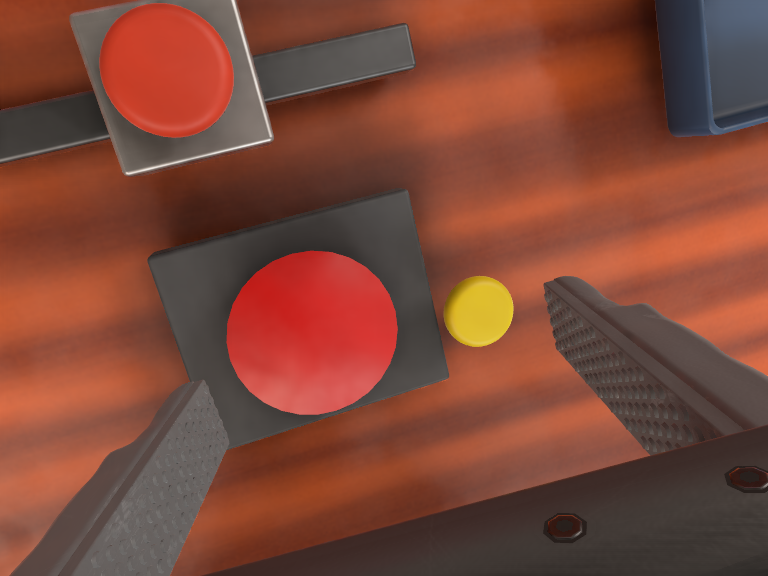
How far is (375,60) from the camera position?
228mm

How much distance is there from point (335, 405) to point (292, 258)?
64 mm

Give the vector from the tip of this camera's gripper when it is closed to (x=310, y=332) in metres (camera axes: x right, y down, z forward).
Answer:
(-0.028, -0.007, 0.037)

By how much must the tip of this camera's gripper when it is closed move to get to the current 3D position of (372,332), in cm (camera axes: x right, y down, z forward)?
(-0.4, -0.7, 4.5)

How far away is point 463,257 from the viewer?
0.911 ft

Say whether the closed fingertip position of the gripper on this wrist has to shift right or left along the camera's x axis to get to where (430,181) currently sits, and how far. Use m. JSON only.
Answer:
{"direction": "right", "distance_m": 0.022}

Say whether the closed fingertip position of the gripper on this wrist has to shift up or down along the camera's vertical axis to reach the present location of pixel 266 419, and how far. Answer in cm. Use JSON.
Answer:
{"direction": "down", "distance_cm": 3.3}

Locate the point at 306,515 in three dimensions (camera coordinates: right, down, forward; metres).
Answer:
(-0.039, 0.115, 0.288)

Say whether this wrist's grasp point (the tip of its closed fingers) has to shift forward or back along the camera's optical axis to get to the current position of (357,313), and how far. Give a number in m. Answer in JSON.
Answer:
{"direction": "forward", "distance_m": 0.041}

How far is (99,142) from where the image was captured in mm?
218

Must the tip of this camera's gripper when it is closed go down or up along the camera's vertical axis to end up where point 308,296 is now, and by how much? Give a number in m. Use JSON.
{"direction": "up", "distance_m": 0.021}

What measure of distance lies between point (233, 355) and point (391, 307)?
6.5cm

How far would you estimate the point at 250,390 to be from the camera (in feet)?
0.74

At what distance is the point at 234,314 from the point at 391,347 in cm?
6.4

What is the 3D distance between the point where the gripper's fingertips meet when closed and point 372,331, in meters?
0.05

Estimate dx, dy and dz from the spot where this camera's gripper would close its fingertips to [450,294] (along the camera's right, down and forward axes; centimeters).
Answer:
(2.8, -2.2, 5.1)

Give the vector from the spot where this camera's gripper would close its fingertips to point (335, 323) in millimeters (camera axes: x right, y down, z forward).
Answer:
(-18, -11, 39)

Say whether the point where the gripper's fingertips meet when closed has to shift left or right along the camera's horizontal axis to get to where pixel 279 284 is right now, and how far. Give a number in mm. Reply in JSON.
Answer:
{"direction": "left", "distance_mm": 39}

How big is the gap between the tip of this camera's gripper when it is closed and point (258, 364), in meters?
0.06

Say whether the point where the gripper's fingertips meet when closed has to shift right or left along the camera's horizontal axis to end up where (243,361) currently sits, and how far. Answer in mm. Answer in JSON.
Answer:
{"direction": "left", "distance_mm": 54}
